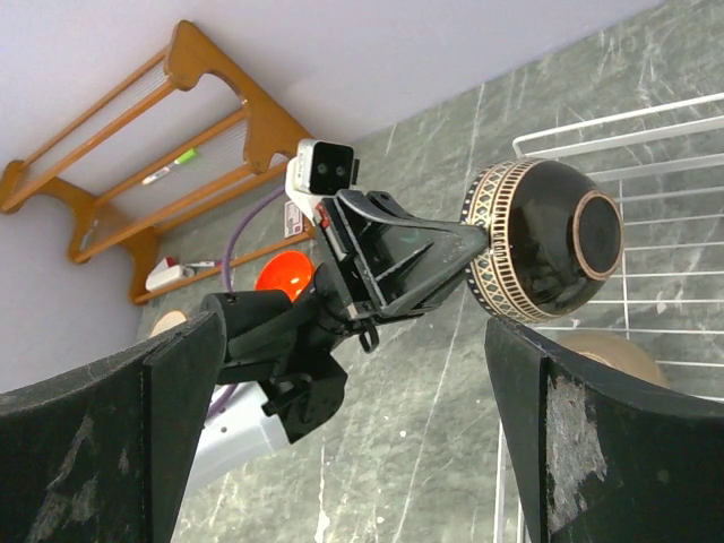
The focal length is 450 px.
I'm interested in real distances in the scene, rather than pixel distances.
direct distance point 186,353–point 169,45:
56.0 cm.
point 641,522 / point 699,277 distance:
43.3 cm.
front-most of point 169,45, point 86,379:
Point 86,379.
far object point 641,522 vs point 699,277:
Point 699,277.
